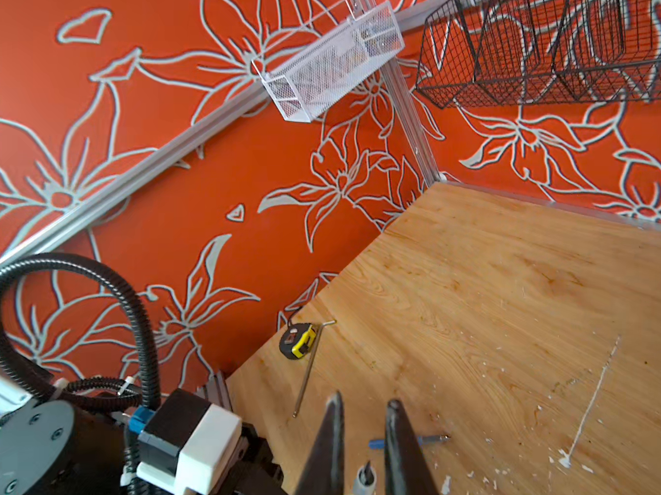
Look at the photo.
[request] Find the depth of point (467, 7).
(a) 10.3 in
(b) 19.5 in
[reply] b
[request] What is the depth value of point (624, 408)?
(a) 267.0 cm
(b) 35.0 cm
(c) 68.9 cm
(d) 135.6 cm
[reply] b
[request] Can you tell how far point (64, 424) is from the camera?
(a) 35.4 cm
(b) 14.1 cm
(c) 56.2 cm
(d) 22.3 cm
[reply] d
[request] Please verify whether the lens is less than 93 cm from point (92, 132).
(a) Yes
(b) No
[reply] a
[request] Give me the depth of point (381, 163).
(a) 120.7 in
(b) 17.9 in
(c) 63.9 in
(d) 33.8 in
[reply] d
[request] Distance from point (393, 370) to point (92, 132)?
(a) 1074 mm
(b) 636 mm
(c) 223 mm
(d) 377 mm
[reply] b
